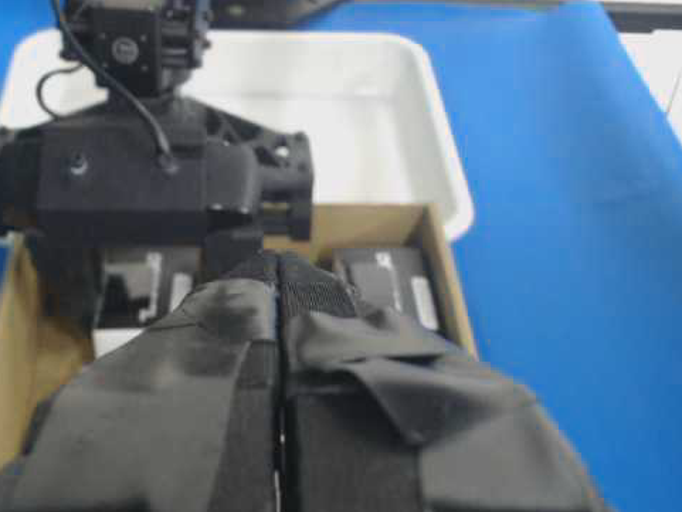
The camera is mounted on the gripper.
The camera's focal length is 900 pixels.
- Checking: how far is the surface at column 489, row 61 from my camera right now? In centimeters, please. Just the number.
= 79.1
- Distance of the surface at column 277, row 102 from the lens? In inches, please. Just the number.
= 28.0
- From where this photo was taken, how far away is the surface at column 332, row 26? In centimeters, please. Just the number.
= 80.9
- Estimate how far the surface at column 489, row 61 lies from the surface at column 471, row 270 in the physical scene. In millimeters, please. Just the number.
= 267
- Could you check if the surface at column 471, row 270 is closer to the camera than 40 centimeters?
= No
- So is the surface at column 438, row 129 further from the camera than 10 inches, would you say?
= Yes
